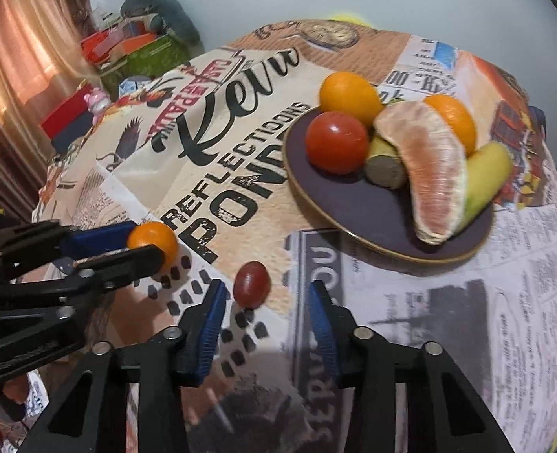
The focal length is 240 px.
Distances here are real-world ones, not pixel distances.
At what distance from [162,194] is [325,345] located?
0.640 ft

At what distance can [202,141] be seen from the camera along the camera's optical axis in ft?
0.80

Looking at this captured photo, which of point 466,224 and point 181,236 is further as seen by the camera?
point 181,236

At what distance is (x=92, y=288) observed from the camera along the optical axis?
0.08 metres

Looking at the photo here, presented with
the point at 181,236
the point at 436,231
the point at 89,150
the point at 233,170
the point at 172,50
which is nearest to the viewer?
the point at 436,231

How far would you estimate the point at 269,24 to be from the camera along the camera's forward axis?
396 mm

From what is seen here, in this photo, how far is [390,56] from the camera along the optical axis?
1.080ft

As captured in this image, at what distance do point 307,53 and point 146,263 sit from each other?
398mm

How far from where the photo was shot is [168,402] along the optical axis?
46 mm

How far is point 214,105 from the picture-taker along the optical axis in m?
0.26

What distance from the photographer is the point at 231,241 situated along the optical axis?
170 millimetres

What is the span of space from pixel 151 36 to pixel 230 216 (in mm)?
1501

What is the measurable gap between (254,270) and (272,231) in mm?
40

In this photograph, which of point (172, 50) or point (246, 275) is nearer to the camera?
point (246, 275)

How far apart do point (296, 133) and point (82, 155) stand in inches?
13.00

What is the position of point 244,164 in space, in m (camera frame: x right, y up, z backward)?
(-0.030, 0.056, -0.213)

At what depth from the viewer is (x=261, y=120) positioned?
251 mm

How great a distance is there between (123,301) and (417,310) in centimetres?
20.0

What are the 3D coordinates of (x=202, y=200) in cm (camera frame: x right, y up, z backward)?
(-6.4, 2.2, -19.6)

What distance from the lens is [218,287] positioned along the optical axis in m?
0.11

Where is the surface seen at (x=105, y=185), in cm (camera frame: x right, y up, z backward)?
(-17.8, 4.3, -20.2)

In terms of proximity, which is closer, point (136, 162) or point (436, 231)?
point (436, 231)

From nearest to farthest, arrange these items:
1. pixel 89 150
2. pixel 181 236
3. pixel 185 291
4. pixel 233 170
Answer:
pixel 185 291 → pixel 181 236 → pixel 233 170 → pixel 89 150
